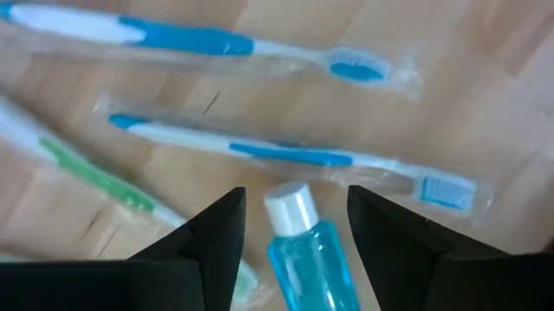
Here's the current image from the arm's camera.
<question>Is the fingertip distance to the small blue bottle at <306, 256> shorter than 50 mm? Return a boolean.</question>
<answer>True</answer>
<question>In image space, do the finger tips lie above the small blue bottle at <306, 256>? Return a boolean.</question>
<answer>True</answer>
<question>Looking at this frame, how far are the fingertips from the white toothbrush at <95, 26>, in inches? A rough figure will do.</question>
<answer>5</answer>
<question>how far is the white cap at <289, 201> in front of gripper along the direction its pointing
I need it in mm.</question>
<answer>10</answer>
